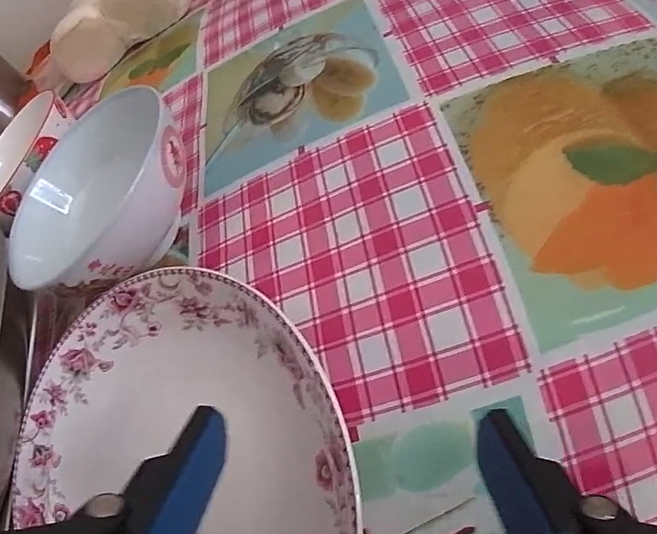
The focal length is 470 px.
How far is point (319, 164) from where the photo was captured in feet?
0.660

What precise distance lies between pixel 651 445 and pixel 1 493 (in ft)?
0.815

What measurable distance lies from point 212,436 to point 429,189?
0.117 metres

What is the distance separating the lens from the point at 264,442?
0.149 m

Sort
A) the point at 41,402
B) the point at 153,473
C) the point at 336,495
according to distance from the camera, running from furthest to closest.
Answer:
the point at 41,402, the point at 336,495, the point at 153,473

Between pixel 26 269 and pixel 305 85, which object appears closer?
pixel 26 269

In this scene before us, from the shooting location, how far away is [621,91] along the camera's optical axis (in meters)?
0.152

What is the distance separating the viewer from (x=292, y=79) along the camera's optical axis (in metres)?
0.240

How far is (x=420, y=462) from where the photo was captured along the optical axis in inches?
5.14

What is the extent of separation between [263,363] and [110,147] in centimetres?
15.6

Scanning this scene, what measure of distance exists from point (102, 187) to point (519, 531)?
242 mm

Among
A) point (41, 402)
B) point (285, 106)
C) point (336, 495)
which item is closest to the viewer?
point (336, 495)

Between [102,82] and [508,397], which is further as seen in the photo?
[102,82]

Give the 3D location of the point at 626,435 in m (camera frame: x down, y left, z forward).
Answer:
(0.047, -0.085, 0.106)

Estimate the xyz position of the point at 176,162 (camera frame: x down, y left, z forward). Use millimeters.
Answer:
(-46, 66, 190)

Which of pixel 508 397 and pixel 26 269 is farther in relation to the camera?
pixel 26 269

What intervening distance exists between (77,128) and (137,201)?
0.105 meters

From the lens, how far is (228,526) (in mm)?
141

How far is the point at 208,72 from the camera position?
0.285 meters

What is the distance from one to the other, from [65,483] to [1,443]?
4.1 centimetres

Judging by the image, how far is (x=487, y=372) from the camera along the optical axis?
0.134m

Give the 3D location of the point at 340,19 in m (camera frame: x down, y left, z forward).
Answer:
(-0.148, -0.006, 0.249)

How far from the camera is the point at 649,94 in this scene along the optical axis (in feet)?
0.479
